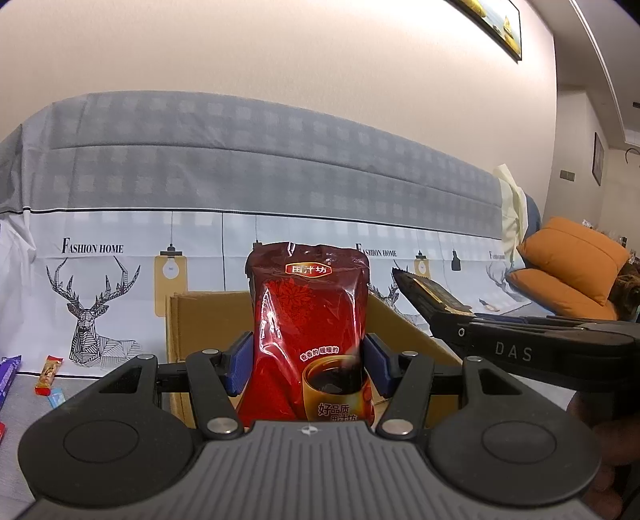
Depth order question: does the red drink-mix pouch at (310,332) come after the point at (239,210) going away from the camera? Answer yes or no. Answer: No
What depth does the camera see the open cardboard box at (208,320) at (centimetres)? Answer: ~35.5cm
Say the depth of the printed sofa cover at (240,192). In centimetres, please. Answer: ~56.5cm
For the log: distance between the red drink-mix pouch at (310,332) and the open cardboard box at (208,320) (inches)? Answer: ~9.8in
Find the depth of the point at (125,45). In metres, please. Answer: ~0.477m
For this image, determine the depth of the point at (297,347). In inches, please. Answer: ~5.7in
